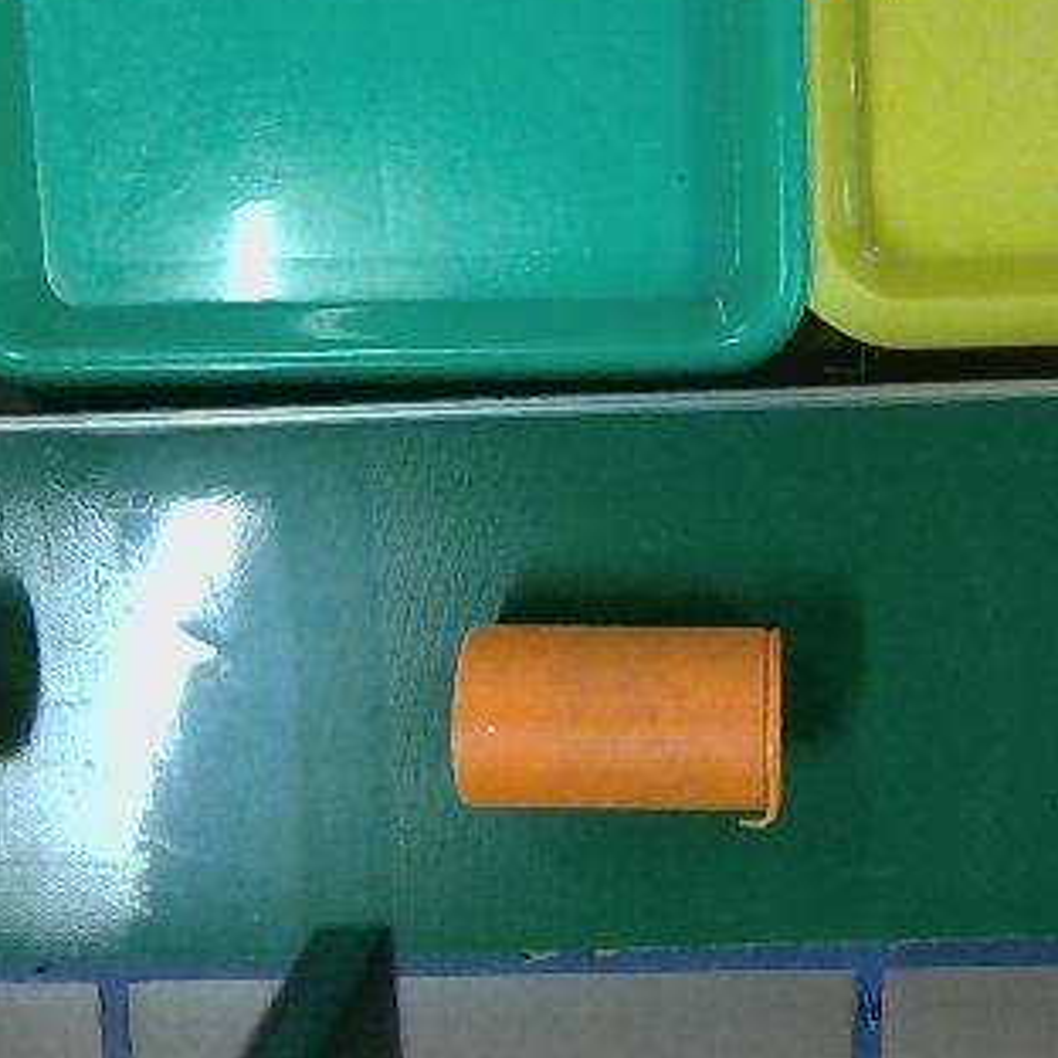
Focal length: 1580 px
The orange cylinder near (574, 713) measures 0.05 m across.
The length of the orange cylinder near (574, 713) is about 0.08 m.
